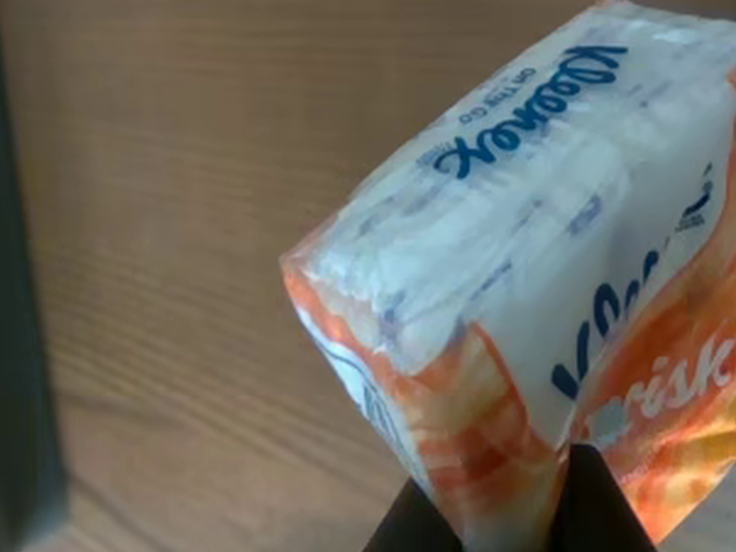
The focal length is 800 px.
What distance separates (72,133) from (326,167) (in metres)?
0.130

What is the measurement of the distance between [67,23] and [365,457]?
0.188 m

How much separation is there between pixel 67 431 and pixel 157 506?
63 mm

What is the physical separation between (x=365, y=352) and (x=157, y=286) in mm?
247

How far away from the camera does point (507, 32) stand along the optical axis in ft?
0.601

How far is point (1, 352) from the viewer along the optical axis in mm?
363

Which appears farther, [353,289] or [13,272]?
[13,272]

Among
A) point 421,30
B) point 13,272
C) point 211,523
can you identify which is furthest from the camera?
point 13,272

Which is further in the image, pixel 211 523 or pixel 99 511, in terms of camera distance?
pixel 99 511

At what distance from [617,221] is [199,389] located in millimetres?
253

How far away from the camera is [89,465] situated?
1.247 feet

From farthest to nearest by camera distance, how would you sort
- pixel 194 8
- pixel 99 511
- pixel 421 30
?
1. pixel 99 511
2. pixel 194 8
3. pixel 421 30

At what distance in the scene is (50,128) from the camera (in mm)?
326

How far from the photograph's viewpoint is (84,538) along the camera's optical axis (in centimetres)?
40.4

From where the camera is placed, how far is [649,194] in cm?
7.7

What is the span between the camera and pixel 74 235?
33.5 centimetres

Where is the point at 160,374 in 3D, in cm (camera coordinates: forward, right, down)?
(32.2, -7.7, 3.7)

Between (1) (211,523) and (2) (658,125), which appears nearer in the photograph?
(2) (658,125)

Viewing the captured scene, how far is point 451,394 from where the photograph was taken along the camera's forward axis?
6.9 centimetres

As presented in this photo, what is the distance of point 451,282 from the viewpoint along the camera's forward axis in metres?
0.069

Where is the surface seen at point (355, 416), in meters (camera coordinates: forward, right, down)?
(0.257, -0.002, 0.044)

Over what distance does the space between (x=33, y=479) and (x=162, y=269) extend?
0.485ft

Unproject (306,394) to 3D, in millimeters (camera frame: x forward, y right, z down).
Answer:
(270, -18, 38)
